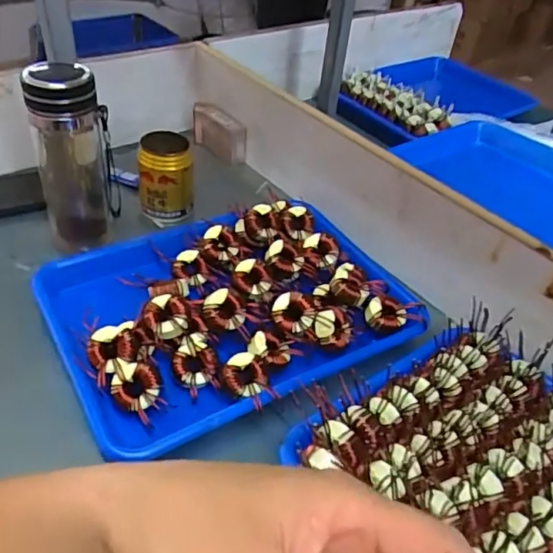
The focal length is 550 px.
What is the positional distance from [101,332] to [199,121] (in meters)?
0.459

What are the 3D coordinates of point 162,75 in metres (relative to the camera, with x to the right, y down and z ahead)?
(-0.162, -0.285, 0.780)

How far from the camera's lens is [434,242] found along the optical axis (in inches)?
22.93

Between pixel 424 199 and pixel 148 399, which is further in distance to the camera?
pixel 424 199

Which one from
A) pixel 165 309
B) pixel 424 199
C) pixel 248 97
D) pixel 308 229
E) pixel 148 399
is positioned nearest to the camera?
pixel 148 399

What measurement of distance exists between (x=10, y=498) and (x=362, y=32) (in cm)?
93.1

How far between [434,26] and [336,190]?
0.635 m

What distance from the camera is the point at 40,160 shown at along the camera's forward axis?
74.1 cm

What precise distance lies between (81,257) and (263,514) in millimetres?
436

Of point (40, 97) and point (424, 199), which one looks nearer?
point (40, 97)

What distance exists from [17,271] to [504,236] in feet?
1.640

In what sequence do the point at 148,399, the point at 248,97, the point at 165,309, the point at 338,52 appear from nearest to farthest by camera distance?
the point at 148,399 < the point at 165,309 < the point at 248,97 < the point at 338,52

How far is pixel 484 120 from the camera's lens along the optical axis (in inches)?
30.59

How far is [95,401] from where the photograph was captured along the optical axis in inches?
17.92

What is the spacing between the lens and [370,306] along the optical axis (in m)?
0.542

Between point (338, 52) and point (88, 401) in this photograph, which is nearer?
point (88, 401)

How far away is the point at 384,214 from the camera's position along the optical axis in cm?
61.9

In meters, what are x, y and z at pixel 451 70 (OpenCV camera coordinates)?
(0.376, -0.442, 1.183)

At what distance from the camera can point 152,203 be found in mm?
667

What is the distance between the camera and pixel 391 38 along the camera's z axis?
1.028 metres

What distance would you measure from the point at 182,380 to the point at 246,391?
0.058 m

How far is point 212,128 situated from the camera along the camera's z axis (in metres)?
0.817

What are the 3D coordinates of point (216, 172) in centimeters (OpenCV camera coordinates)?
(-8.9, -15.5, 82.5)
